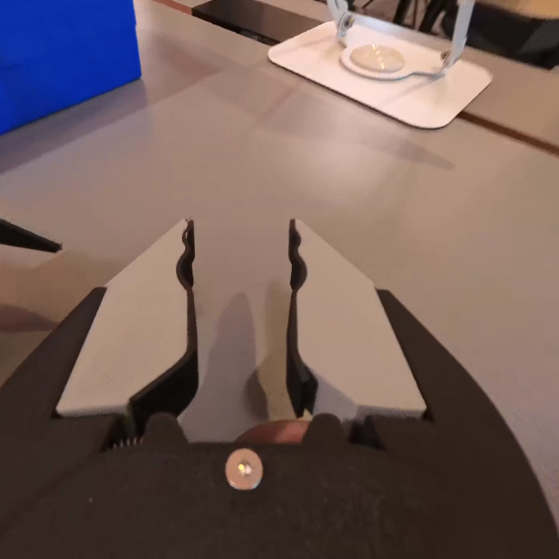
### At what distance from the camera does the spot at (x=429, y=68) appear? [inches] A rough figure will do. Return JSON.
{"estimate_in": 15}

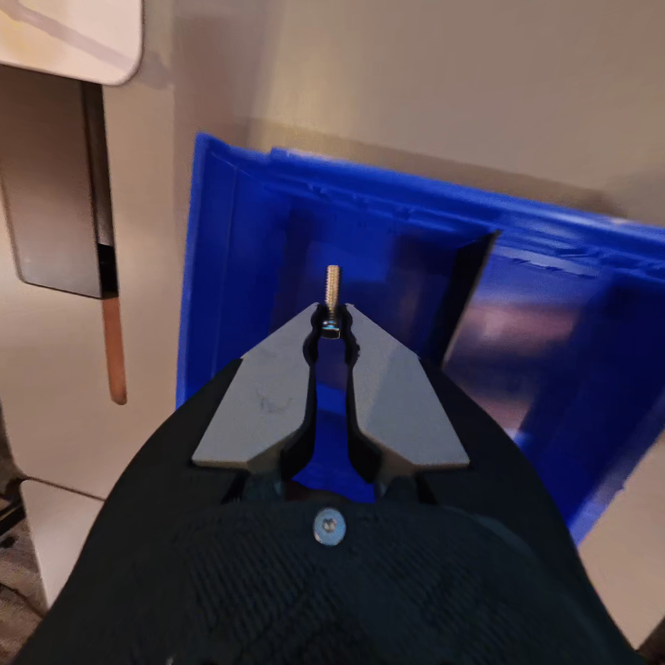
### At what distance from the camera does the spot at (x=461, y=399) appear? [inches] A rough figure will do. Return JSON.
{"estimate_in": 3}

